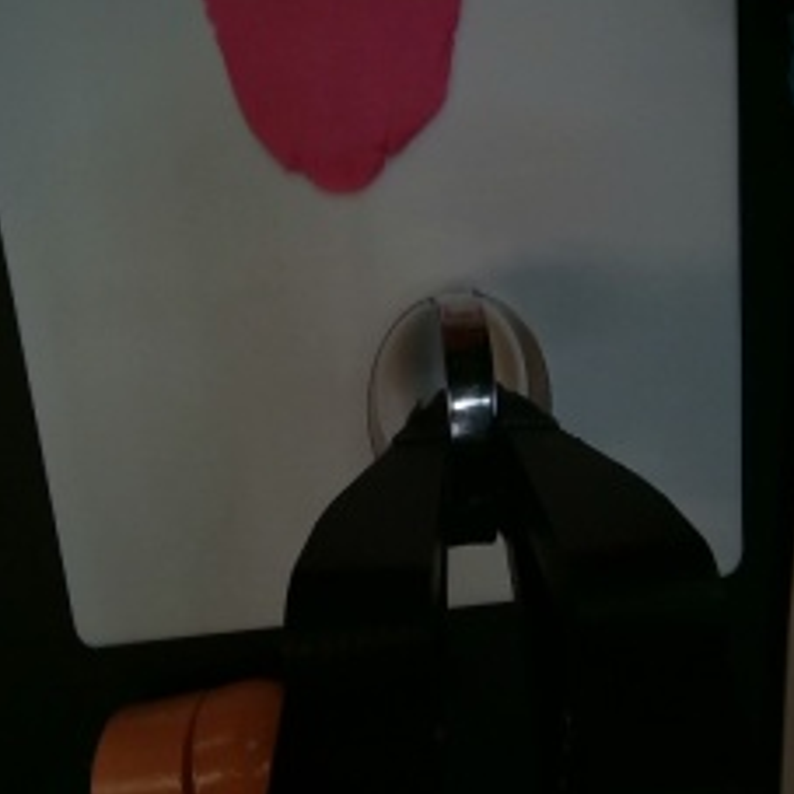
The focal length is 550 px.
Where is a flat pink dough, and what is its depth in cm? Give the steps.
Location: (337, 50)
Edges: (222, 50), (452, 50)
Apparent span = 452 - 222 = 230 px
True span ≈ 8.0 cm
Distance = focal length * true span / apparent span = 550 * 8.0 / 230 = 19.1 cm
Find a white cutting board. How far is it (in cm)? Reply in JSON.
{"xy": [624, 120], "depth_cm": 18.8}
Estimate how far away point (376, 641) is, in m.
0.070
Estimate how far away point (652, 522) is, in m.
0.079
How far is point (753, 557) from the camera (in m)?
0.208
